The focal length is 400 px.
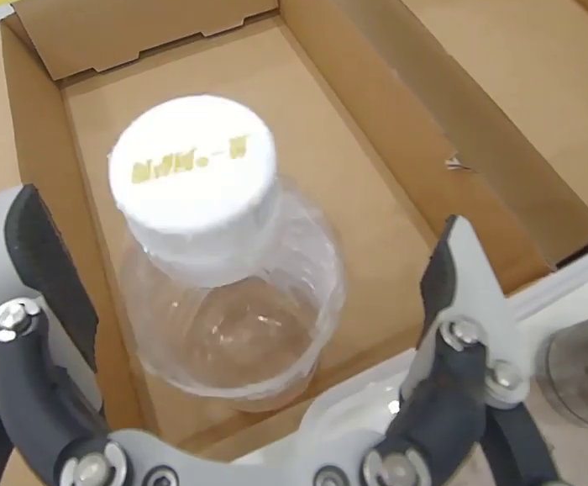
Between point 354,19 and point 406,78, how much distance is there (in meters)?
0.080

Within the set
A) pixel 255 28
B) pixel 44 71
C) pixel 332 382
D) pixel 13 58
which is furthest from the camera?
pixel 255 28

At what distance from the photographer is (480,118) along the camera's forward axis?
0.793 feet

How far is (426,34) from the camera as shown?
0.249m

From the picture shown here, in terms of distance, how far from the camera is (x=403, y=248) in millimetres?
261

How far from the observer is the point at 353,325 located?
242 millimetres

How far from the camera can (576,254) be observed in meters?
0.223

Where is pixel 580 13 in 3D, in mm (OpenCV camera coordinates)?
(256, -202, 347)

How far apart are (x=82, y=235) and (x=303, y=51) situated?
225 millimetres

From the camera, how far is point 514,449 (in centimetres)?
8.2

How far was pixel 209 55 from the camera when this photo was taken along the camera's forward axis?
1.051ft

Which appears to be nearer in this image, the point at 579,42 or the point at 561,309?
the point at 561,309

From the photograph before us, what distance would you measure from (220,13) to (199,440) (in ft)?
1.024

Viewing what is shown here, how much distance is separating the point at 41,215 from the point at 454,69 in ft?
0.779

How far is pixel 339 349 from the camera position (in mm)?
237

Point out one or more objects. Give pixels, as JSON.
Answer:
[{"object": "clear bottle", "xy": [228, 293]}]

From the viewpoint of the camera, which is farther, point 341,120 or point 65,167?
point 341,120

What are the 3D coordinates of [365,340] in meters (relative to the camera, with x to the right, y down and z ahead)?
(0.040, 0.055, 0.239)
